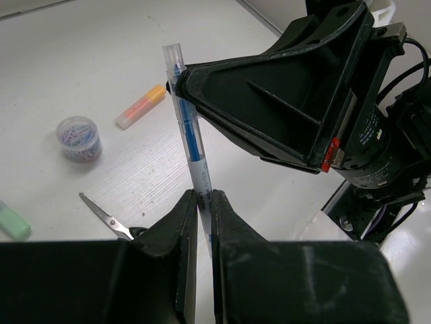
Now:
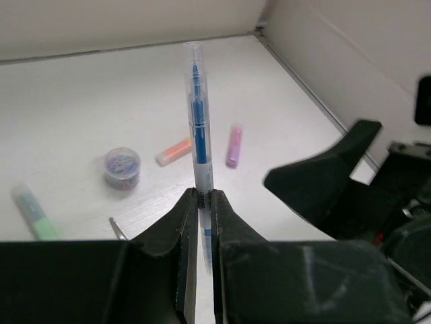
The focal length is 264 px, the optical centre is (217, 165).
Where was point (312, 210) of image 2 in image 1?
moved
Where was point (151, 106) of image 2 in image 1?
[97, 67]
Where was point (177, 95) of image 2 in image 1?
[124, 50]
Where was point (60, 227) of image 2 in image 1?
[27, 214]
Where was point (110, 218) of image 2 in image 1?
[80, 193]
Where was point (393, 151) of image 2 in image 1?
moved
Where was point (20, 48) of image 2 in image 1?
out of view
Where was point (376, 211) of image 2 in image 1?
moved
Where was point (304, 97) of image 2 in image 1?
[262, 30]
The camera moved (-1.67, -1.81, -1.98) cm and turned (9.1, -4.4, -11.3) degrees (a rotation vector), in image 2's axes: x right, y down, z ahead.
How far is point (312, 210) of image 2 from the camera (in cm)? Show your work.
Match in image 1: it moved, so can't triangulate
Depth: about 20.1 cm
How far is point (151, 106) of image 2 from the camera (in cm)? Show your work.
Match in image 1: (97, 67)
Lens distortion: small
Corrected for the turn = (97, 67) rotated by (-9.1, 4.4, 11.3) degrees = (141, 96)
Parallax in x = 141 - 151 = -10 px
Pixels from centre = 141 - 217 = -76 px
Depth = (focal length * move right - pixels from centre * move ahead) / parallax = (264 * (-1.67) - (-76) * (-1.98)) / (-10) = (-440.88 - 150.48) / (-10) = -591.36 / (-10) = 59.1 cm
